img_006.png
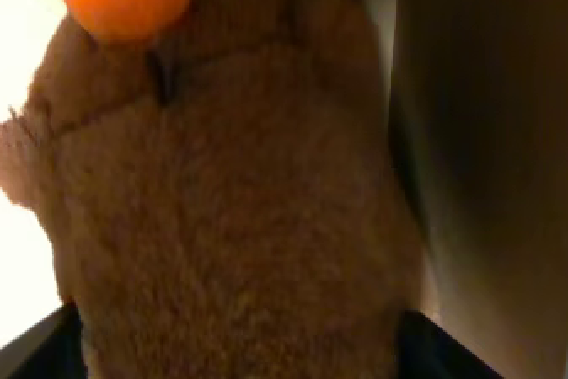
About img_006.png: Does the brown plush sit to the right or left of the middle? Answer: Left.
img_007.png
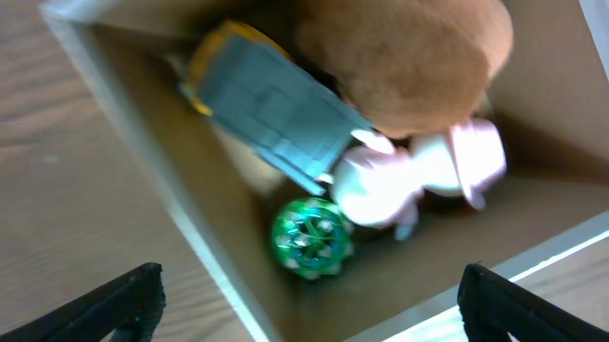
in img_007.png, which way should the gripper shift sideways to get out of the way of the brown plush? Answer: Left.
